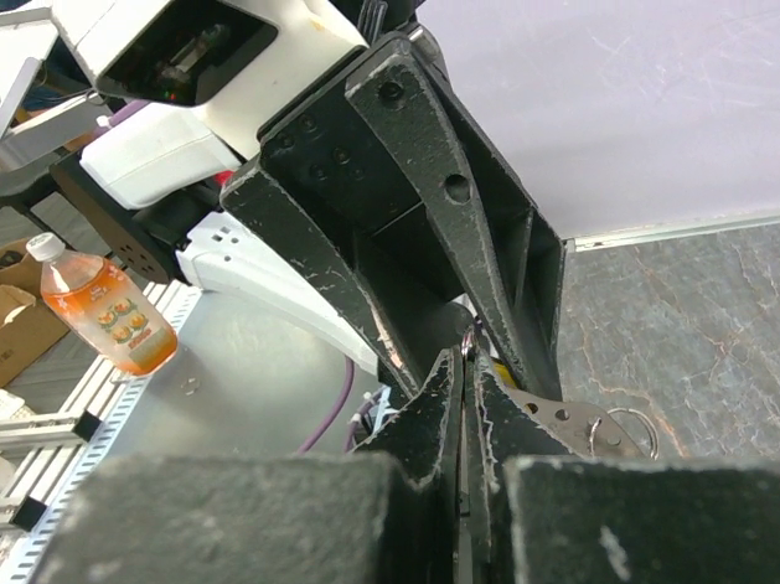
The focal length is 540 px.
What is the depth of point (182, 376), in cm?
68.0
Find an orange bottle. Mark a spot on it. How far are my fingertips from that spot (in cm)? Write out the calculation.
Where the fingertips would meet: pixel (465, 359), depth ≈ 15.0 cm
Orange bottle: pixel (92, 294), depth ≈ 60.3 cm
Ahead = object depth - fingertip depth = 60.3 - 15.0 = 45.3 cm
Right of the fingertips ≈ -42.8 cm
Down from the fingertips ≈ -2.2 cm
Total distance = √(ahead² + right² + down²) = √(45.3² + (-42.8)² + (-2.2)²) = 62.4 cm
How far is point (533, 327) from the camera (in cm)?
18.2
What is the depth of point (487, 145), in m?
0.179
